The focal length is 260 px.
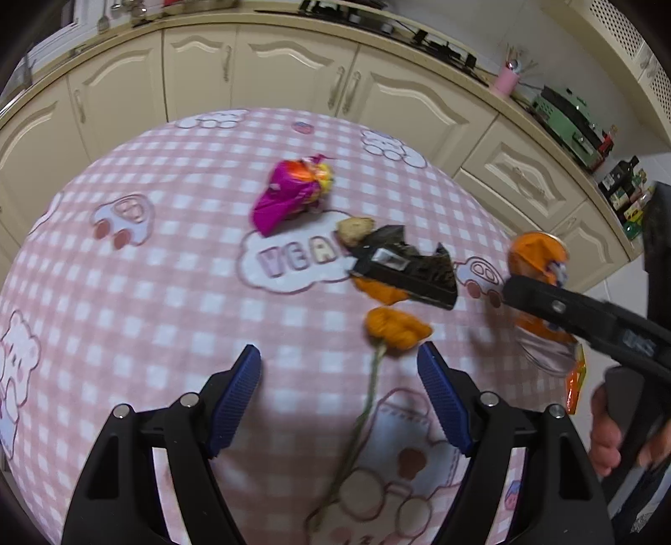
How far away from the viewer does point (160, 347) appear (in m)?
0.114

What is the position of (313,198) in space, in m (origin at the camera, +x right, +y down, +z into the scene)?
(-0.016, -0.053, 0.161)

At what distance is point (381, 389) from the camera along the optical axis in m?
0.137

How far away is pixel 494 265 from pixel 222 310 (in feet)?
0.753

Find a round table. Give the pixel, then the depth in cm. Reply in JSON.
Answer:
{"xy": [139, 294], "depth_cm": 12.3}

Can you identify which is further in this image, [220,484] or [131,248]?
[131,248]

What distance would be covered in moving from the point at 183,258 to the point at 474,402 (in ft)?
0.554

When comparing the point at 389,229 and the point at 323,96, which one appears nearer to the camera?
the point at 389,229

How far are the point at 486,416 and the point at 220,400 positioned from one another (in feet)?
0.290

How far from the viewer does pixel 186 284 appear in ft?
0.443

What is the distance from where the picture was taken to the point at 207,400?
0.074 metres

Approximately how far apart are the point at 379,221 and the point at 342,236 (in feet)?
0.143

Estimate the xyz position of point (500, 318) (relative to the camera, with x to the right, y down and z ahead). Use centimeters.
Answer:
(13.7, 3.2, 18.6)

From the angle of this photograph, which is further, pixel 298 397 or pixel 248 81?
pixel 248 81

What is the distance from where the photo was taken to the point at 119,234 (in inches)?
5.26

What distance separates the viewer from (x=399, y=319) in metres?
0.144

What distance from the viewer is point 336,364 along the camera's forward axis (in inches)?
5.44

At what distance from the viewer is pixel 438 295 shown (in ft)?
0.552
